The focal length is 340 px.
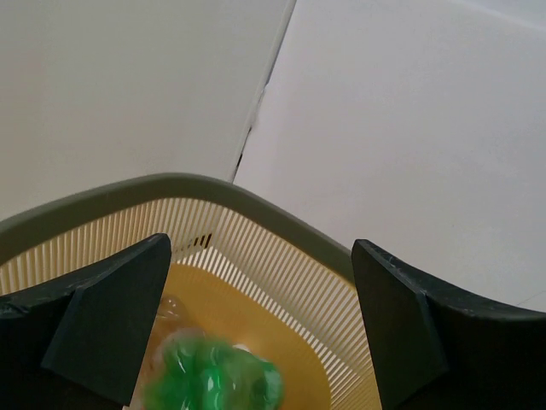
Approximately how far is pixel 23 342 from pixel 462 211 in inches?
19.45

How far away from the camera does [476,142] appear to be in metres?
0.425

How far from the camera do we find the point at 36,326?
6.8 centimetres

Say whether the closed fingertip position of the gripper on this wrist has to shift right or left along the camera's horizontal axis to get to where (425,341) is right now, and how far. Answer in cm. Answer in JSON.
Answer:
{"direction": "right", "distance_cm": 4.2}

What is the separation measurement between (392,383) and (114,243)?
25.8 centimetres

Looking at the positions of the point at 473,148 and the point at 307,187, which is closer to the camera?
the point at 473,148

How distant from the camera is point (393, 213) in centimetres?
51.0

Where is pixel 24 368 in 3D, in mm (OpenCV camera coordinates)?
(-49, 32, 65)

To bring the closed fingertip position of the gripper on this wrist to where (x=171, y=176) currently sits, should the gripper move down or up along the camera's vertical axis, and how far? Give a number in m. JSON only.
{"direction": "up", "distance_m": 0.046}

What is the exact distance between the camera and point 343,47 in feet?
1.646

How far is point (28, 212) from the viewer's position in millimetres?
210

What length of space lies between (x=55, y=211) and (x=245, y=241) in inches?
6.69

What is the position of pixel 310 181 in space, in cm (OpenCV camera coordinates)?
(6.5, -4.6, 58.6)

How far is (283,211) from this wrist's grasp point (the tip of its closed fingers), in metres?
0.171

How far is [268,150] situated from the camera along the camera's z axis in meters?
0.625

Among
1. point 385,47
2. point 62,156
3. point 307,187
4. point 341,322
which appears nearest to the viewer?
point 341,322

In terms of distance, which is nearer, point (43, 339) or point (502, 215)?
point (43, 339)

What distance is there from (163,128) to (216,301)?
26.9cm

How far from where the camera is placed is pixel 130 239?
30.5 centimetres

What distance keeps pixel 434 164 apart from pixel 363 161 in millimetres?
104

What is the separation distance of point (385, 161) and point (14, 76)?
457 mm

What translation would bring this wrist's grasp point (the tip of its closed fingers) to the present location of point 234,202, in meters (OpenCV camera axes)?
(-0.032, -0.022, 0.180)

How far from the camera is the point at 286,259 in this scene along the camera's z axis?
0.325 metres

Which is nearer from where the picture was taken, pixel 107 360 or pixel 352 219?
pixel 107 360

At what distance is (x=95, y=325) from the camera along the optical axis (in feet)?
0.296

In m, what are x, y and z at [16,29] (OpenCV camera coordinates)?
(-0.230, -0.160, 0.298)

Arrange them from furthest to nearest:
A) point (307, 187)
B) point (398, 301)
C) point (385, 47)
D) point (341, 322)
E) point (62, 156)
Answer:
1. point (307, 187)
2. point (385, 47)
3. point (62, 156)
4. point (341, 322)
5. point (398, 301)
